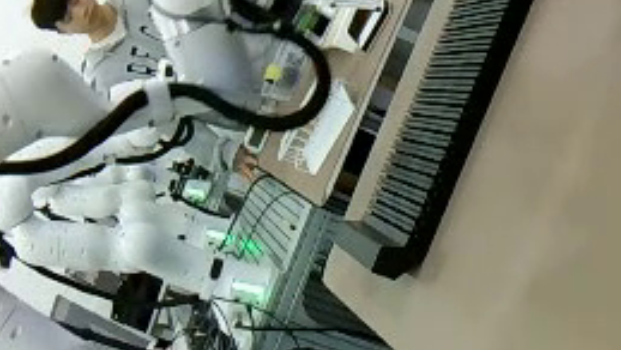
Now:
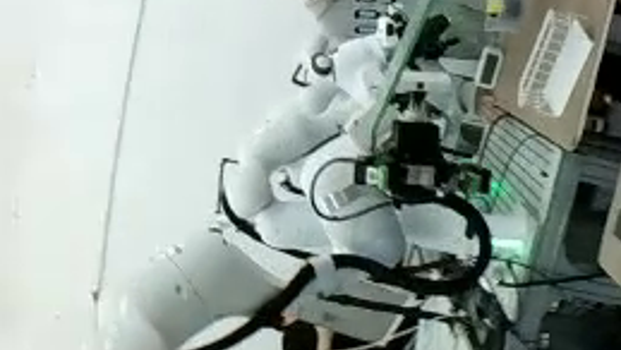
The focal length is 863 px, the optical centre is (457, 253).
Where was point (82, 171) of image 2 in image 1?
out of view
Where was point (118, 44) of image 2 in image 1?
out of view
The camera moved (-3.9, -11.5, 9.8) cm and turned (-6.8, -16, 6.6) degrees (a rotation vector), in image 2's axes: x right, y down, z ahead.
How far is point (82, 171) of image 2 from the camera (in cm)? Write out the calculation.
Match in image 1: out of view, so can't triangulate
Estimated depth ~ 501.8 cm
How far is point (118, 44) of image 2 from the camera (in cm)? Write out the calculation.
Match in image 1: out of view, so can't triangulate
Estimated depth ~ 478.5 cm
